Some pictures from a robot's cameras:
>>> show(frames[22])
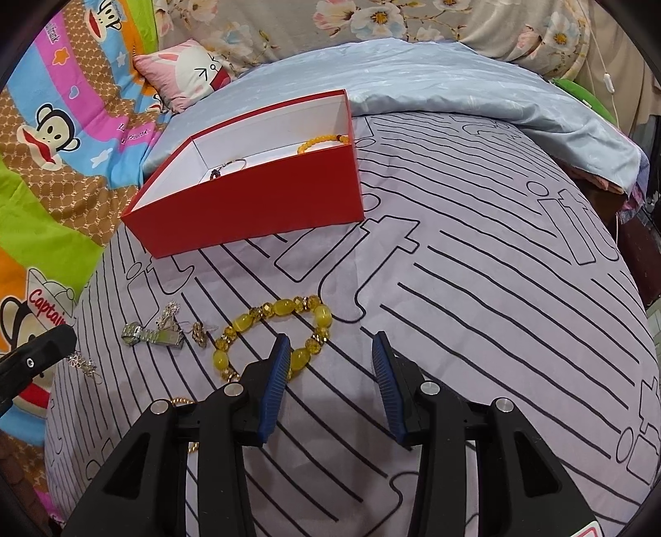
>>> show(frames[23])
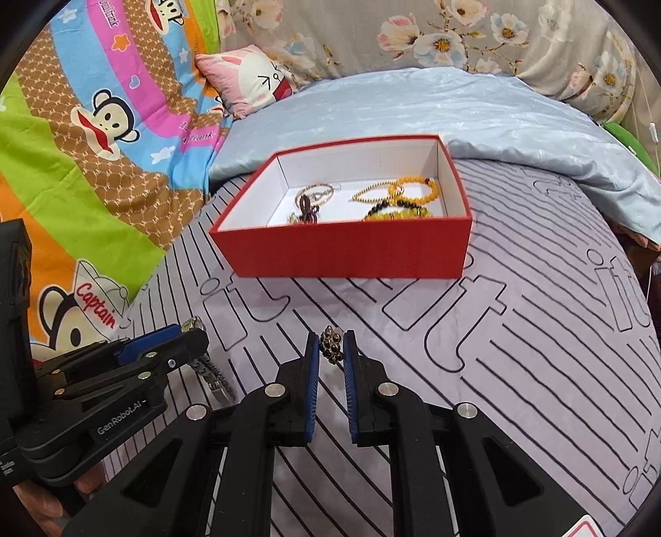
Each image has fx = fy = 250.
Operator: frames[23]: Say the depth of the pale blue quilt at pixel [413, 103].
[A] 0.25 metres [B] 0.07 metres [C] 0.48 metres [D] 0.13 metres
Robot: C
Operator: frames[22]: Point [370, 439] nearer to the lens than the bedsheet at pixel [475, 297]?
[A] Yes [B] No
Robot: A
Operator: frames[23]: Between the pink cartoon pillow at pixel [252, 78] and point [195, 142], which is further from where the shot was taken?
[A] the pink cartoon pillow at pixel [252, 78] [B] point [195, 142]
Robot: A
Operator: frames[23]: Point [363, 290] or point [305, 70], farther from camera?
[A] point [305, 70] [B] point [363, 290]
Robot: A
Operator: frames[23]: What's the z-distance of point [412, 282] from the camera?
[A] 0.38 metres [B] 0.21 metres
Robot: B
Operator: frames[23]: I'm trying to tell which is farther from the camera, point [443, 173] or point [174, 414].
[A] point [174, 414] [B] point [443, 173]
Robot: B
